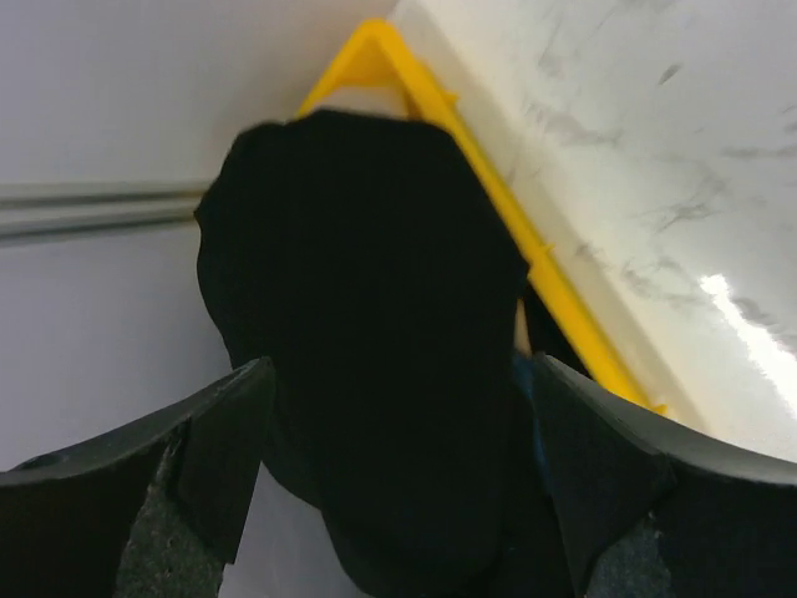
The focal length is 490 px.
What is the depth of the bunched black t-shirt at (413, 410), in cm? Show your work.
Actual size ≈ 26.2 cm
Endpoints: (304, 118), (475, 574)
Apparent size = √((475 − 304)² + (574 − 118)²) = 487 px
Depth = focal length × actual size / apparent size = 490 × 26.2 / 487 = 26.4 cm
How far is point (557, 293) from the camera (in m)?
0.28
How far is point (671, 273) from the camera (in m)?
0.30
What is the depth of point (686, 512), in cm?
6.4
